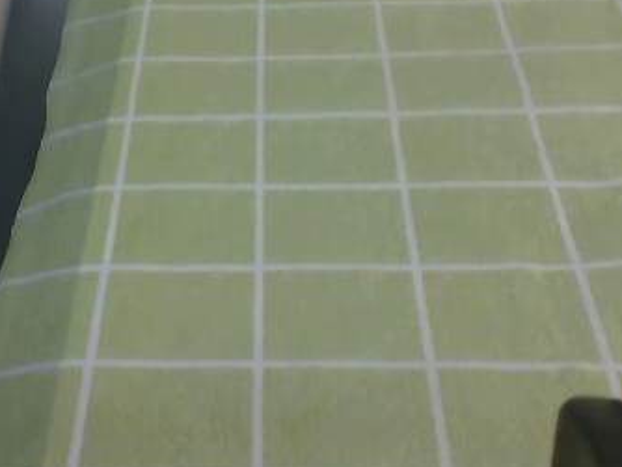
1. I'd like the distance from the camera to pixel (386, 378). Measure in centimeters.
In camera coordinates, pixel (386, 378) has a depth of 30.5 cm.
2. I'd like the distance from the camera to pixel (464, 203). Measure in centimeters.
In camera coordinates, pixel (464, 203) has a depth of 36.6 cm.
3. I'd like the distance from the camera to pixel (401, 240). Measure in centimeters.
In camera coordinates, pixel (401, 240) has a depth of 35.0 cm.
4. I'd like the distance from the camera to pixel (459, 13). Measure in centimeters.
In camera coordinates, pixel (459, 13) has a depth of 46.3 cm.
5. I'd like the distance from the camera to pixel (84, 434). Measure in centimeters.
In camera coordinates, pixel (84, 434) has a depth of 28.7 cm.
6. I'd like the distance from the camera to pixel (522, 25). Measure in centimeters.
In camera coordinates, pixel (522, 25) has a depth of 45.5 cm.
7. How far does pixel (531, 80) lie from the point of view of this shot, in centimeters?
The camera is separated from pixel (531, 80) by 42.3 cm.
